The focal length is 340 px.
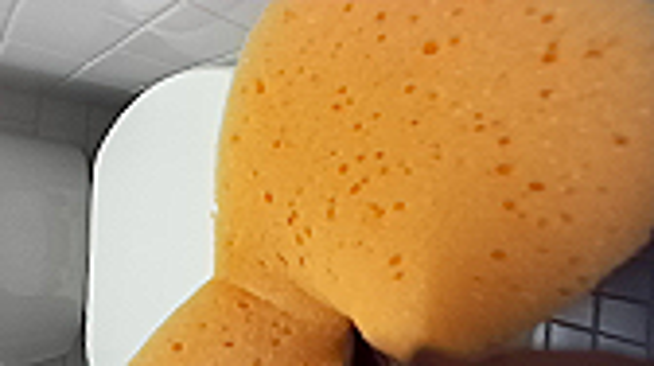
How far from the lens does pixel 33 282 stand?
18.85 inches

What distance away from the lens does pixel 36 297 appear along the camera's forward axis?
0.486m
